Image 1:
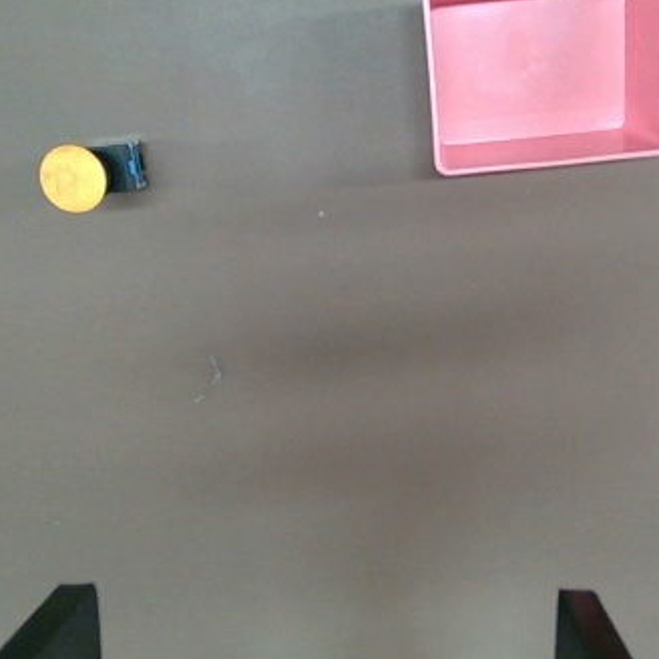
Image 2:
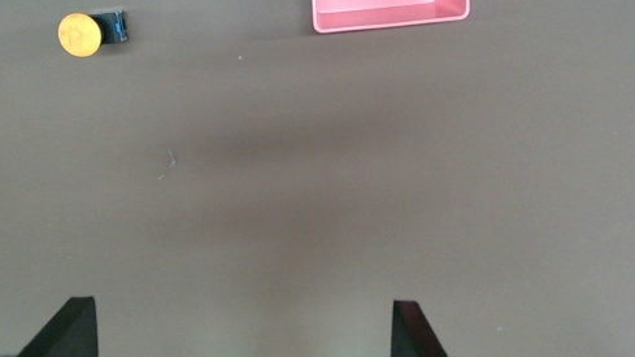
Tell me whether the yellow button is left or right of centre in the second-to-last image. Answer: Left
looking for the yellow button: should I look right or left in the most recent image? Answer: Left
